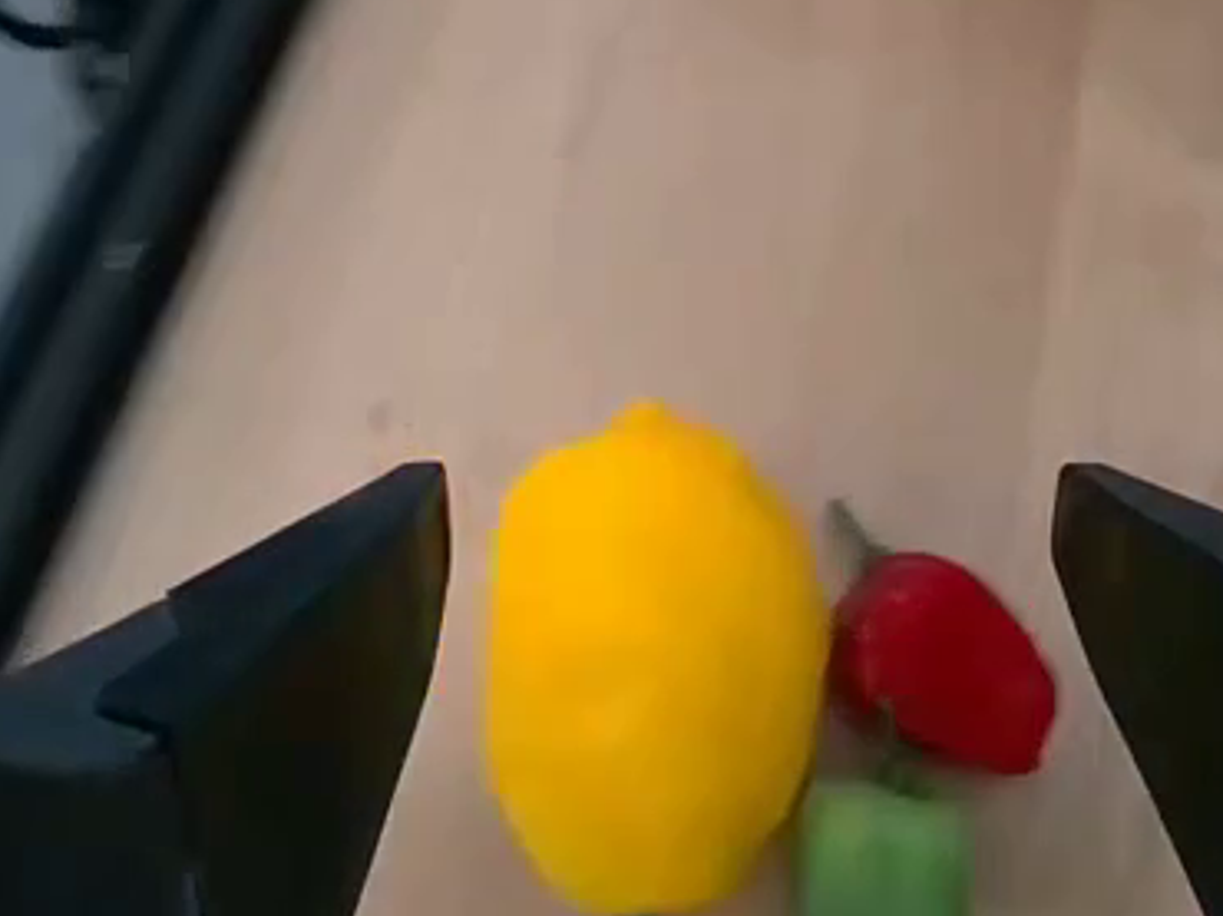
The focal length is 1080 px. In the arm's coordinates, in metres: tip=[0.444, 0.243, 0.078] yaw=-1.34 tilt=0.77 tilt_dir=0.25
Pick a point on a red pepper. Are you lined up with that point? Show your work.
Red pepper: pixel (940, 676)
Spot straight below the gripper: (753, 581)
Offset right in the image ≈ 0.029 m
Offset up in the image ≈ -0.008 m
Image right, in the arm's axes = (cos(yaw), sin(yaw)) = (cos(-1.34), sin(-1.34)) = (0.229, -0.973)
Image up, in the arm's axes = (-sin(yaw), cos(yaw)) = (0.973, 0.229)
Move = offset right · image right + offset up · image up = 0.029 · (0.229, -0.973) + (-0.008) · (0.973, 0.229) = (-0.001, -0.030) m
Goal = tip + move = (0.444, 0.243) + (-0.001, -0.030) = (0.443, 0.213) m
Distance to move = √((-0.001)² + (-0.030)²) = 0.030 m
Lined up (within 0.02 m)? 0.030 ≥ 0.02, so no
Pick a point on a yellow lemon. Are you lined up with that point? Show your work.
Yellow lemon: pixel (652, 596)
Spot straight below the gripper: (753, 581)
Offset right in the image ≈ -0.012 m
Offset up in the image ≈ -0.002 m
Image right, in the arm's axes = (cos(yaw), sin(yaw)) = (cos(-1.34), sin(-1.34)) = (0.229, -0.973)
Image up, in the arm's axes = (-sin(yaw), cos(yaw)) = (0.973, 0.229)
Move = offset right · image right + offset up · image up = -0.012 · (0.229, -0.973) + (-0.002) · (0.973, 0.229) = (-0.005, 0.011) m
Goal = tip + move = (0.444, 0.243) + (-0.005, 0.011) = (0.439, 0.254) m
Distance to move = √((-0.005)² + 0.011²) = 0.012 m
Lined up (within 0.02 m)? 0.012 < 0.02, so yes
